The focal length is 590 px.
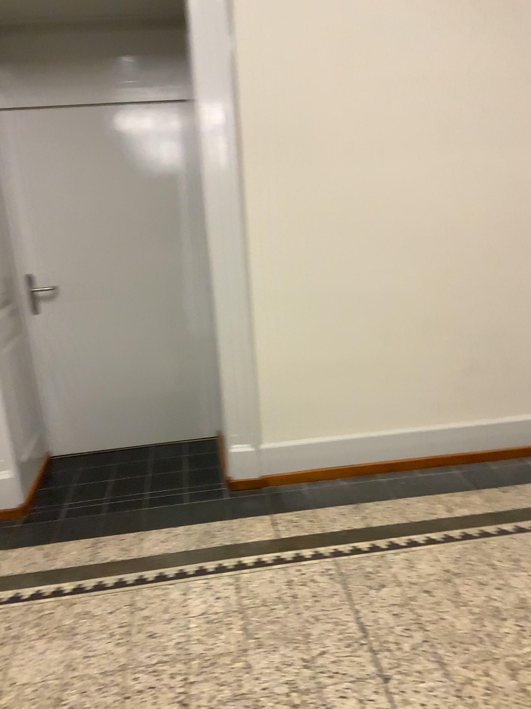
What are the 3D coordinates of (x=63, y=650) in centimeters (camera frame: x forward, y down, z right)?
(203, 105, -70)

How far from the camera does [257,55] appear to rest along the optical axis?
2.55 meters

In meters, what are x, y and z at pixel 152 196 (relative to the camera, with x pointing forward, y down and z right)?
(3.27, -0.84, -0.63)

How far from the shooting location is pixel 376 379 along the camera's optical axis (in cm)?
304

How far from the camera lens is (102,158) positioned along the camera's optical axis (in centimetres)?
318

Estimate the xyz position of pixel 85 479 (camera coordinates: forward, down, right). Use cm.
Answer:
(322, 73, -98)

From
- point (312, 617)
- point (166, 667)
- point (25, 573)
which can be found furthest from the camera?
point (25, 573)

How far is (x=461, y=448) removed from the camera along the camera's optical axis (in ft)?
10.4

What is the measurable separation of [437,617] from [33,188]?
2.81 meters

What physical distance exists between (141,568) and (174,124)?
2.26 meters

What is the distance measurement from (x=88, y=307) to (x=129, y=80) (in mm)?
1251

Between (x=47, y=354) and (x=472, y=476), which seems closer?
(x=472, y=476)

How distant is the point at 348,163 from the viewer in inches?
108

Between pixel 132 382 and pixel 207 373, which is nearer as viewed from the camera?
pixel 207 373

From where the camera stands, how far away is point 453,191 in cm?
283

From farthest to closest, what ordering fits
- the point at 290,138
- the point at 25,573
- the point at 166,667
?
the point at 290,138
the point at 25,573
the point at 166,667

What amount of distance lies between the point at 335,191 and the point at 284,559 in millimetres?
1667

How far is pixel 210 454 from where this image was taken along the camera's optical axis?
351cm

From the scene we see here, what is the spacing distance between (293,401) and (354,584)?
997mm

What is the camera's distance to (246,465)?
119 inches

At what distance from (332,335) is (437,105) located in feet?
3.87

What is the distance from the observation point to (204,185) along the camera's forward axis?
262 centimetres

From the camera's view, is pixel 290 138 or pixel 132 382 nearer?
pixel 290 138
